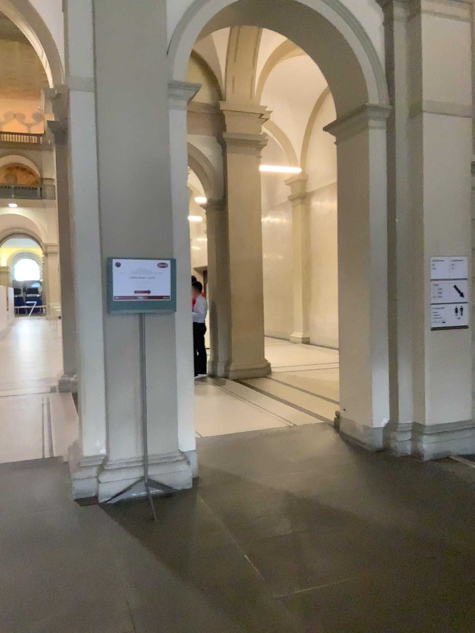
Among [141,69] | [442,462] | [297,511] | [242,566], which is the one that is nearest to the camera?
[242,566]

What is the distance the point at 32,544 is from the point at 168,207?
2529mm

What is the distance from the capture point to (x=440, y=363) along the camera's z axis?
487 centimetres

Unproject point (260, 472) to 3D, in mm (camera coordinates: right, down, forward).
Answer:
(193, 1351, 4398)

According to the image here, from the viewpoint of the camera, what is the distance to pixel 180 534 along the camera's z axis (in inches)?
132

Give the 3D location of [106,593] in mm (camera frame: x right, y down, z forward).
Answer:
(-668, 1458, 2721)

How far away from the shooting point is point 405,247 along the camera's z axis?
16.0 ft

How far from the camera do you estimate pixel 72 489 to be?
404 cm

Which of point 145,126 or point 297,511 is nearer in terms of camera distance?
point 297,511

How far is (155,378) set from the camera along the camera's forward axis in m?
4.17

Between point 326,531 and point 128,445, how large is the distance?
1.63 m

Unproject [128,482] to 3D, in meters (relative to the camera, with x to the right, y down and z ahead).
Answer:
(-0.81, 1.30, 4.00)

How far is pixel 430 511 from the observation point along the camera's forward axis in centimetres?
359

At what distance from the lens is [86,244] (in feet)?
13.7

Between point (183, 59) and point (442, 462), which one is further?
point (442, 462)

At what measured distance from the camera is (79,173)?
4.12 metres

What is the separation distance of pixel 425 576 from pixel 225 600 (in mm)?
1078

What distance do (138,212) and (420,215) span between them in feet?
8.27

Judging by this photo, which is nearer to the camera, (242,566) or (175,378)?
(242,566)

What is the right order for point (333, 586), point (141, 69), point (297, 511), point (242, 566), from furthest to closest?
point (141, 69), point (297, 511), point (242, 566), point (333, 586)

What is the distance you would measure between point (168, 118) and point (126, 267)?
1281 millimetres

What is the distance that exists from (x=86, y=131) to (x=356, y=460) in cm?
354

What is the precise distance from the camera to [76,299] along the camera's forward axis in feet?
14.0
